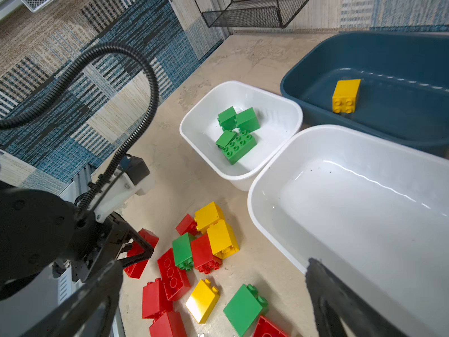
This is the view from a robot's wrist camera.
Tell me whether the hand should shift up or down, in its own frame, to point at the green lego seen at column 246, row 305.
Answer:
Down
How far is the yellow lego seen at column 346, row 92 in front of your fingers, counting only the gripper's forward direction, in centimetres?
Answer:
26.0 centimetres
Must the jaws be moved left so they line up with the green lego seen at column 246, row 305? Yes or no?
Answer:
No
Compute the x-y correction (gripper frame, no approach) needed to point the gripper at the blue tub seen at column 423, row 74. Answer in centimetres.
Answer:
30.8 centimetres to the right, 7.5 centimetres up
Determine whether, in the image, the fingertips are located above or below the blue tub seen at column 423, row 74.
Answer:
Below
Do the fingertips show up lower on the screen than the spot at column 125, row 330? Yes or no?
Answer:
No
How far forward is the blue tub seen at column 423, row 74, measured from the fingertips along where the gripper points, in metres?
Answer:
0.238 metres
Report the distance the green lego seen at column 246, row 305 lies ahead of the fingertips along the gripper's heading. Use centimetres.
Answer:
6.7 centimetres
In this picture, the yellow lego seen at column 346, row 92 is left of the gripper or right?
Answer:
Right
